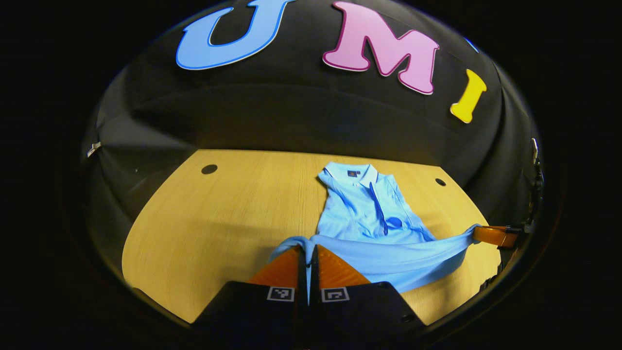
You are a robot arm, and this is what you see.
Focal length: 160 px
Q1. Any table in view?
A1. Yes

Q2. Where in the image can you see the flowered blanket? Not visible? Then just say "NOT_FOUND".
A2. NOT_FOUND

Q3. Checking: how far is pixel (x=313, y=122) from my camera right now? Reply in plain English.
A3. Its depth is about 417 mm.

